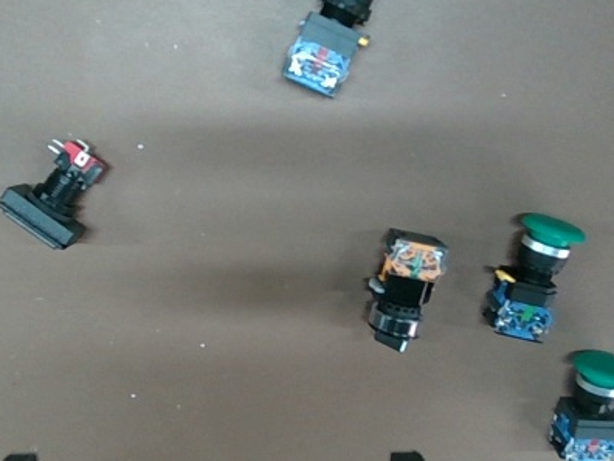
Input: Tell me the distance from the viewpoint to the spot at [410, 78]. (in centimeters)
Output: 38.1 cm.
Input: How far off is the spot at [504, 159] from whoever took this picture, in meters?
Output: 0.398 m.
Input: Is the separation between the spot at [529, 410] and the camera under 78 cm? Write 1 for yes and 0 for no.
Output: 1
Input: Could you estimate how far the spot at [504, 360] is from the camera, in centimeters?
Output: 43.6 cm.
